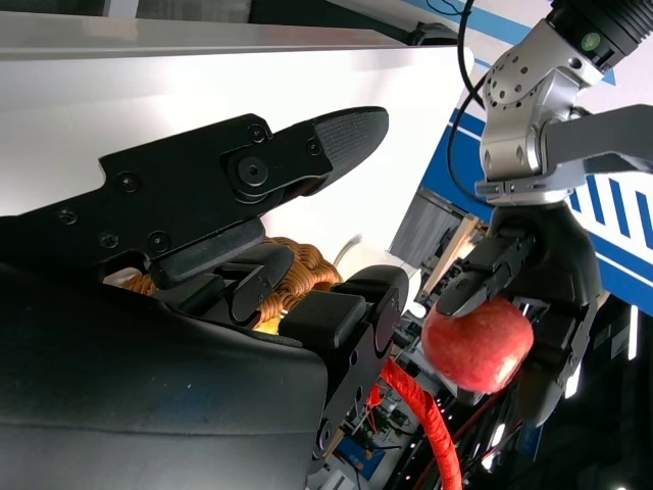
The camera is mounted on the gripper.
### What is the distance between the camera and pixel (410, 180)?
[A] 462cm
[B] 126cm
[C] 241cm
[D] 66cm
D

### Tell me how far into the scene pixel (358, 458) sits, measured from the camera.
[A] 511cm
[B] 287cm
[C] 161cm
A

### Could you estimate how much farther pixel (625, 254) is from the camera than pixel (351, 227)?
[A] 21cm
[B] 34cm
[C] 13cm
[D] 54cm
D

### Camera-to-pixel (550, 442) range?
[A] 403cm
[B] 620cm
A

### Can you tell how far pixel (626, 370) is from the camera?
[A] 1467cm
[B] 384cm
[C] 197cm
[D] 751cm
B

